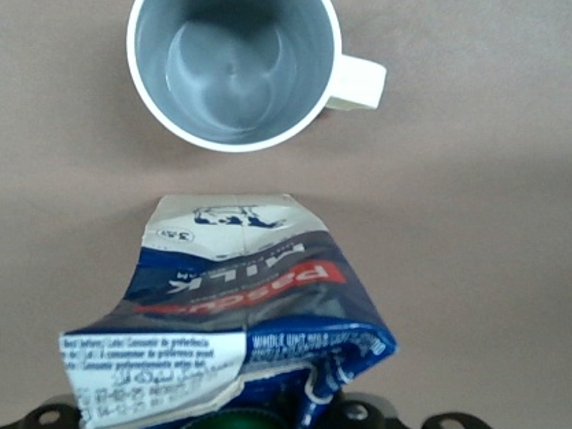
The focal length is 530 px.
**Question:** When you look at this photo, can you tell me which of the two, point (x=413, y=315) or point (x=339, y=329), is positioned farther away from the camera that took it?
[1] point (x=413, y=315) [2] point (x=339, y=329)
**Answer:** 1

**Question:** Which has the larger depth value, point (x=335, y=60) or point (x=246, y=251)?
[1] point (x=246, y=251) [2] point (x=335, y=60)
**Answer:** 2

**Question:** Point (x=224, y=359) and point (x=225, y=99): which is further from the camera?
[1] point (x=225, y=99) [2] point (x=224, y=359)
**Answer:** 1

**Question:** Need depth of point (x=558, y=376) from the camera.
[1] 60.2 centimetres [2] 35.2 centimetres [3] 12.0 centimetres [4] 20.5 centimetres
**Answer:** 2

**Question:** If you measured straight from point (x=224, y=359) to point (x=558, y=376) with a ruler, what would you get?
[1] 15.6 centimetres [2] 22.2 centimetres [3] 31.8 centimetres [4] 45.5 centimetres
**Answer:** 3

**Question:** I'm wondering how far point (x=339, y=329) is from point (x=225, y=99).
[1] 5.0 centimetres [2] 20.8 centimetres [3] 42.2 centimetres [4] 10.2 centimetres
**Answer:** 2

